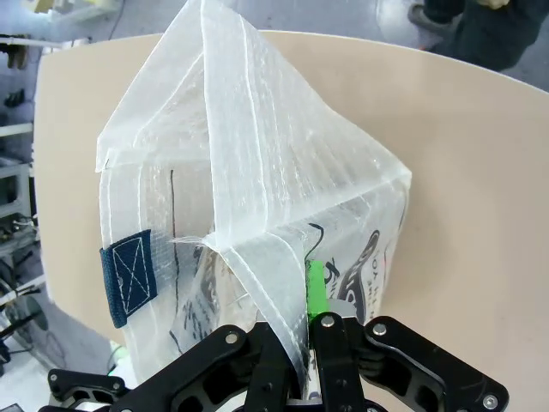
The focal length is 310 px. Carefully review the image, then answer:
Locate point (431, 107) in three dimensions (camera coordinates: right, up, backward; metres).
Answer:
(0.182, 0.122, -0.319)

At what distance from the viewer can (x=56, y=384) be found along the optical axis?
0.14 metres

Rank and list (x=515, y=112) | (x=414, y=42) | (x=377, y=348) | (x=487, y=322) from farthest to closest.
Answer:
(x=414, y=42) → (x=487, y=322) → (x=515, y=112) → (x=377, y=348)

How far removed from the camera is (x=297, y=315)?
110 millimetres

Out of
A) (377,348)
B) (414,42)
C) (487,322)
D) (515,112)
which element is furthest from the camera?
(414,42)

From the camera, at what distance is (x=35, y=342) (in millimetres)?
2202

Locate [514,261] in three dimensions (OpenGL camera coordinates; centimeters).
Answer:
(32.3, -6.7, -32.9)

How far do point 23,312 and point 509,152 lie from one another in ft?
10.95

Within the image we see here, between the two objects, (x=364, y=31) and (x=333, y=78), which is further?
(x=364, y=31)

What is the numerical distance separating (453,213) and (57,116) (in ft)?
2.20

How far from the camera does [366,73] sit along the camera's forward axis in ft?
1.08

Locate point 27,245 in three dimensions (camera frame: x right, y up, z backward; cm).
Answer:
(-181.4, -24.2, -175.5)

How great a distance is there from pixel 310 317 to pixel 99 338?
2.22 m

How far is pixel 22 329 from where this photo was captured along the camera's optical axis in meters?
2.23

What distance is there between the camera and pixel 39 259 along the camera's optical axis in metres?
1.75

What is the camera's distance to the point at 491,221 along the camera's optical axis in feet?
1.08

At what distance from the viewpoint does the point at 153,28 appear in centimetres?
120.2

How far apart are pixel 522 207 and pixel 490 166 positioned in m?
0.07

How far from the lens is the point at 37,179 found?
1.730ft

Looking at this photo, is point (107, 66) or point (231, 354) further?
point (107, 66)

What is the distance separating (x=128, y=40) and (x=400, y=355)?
513 mm

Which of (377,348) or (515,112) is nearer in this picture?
(377,348)

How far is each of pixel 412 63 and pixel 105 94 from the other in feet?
1.48
